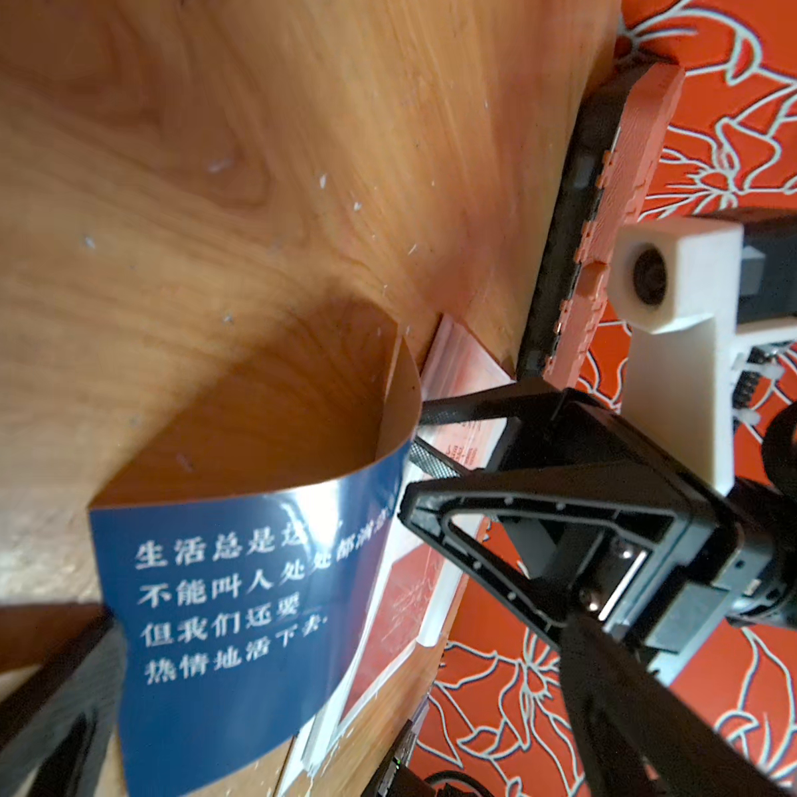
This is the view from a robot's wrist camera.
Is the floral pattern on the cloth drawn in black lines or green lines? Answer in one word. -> White
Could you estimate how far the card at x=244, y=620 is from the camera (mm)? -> 104
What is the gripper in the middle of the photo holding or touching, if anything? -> It is gripping the edge of a bent sheet with printed writing on it.
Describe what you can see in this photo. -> A black robot gripper is next to a curved blue sheet printed with white Chinese text, above a wooden surface. Behind it are a flat red and white item and a red cloth with a white floral line pattern. A white mount with a round dark lens-like part is attached near the gripper at the right.
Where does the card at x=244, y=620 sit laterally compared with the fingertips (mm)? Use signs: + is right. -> -22
